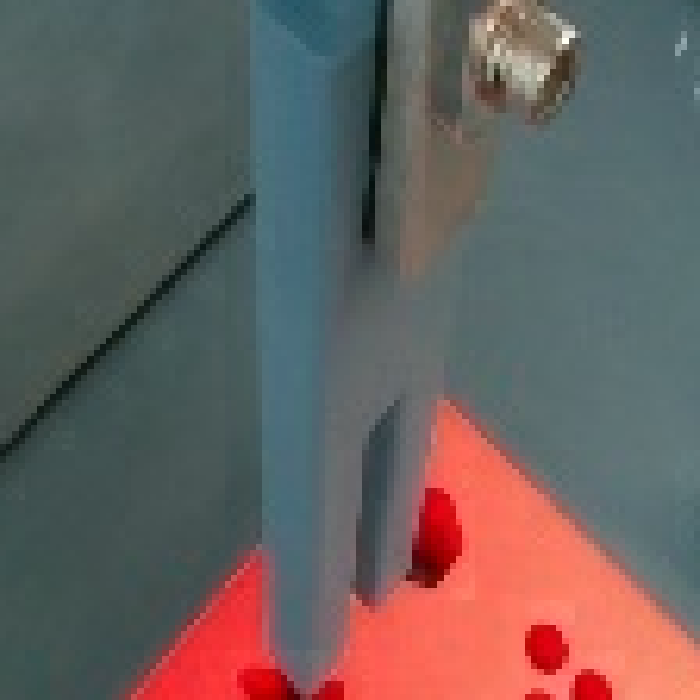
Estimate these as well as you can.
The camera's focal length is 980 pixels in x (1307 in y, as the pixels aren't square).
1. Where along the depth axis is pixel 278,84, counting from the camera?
around 12.8 cm
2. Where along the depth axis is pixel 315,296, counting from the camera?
around 14.5 cm
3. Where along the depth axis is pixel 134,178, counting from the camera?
around 47.1 cm
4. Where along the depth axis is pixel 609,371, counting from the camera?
around 47.5 cm
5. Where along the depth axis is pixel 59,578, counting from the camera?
around 41.8 cm
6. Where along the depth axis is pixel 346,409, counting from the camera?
around 17.0 cm
